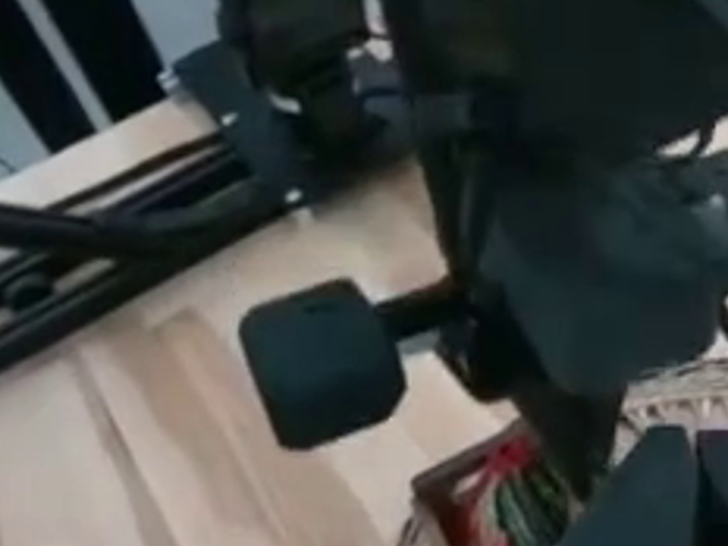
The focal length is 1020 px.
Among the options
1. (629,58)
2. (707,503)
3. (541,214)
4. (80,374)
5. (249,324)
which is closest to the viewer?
(707,503)

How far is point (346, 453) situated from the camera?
1.921 feet

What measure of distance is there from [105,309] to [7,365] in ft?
0.216

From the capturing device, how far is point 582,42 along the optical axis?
7.88 inches

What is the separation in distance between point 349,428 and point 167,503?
0.334 meters

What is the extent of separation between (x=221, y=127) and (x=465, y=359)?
483 mm

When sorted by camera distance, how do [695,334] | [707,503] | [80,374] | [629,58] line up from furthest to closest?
[80,374] → [695,334] → [629,58] → [707,503]

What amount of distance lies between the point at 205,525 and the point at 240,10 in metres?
0.300

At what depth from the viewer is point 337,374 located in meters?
0.290

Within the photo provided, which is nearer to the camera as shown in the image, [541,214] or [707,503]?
[707,503]

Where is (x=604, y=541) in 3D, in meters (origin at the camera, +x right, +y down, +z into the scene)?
(0.018, 0.020, 0.075)

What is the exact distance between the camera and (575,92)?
20.3 centimetres

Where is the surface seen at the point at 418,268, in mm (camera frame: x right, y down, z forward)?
(38, -3, 661)

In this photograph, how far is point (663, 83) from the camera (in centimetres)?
20.5

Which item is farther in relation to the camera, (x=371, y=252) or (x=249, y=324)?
(x=371, y=252)

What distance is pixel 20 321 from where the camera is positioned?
0.703 m

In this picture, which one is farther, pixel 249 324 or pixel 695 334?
pixel 249 324

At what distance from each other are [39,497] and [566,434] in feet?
1.284

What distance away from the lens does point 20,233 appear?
0.644m

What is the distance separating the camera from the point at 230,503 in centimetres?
58.6

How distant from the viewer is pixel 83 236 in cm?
66.4

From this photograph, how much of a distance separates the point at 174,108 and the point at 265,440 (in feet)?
1.069

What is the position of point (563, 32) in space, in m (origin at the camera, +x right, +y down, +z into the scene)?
(0.040, -0.048, 0.199)
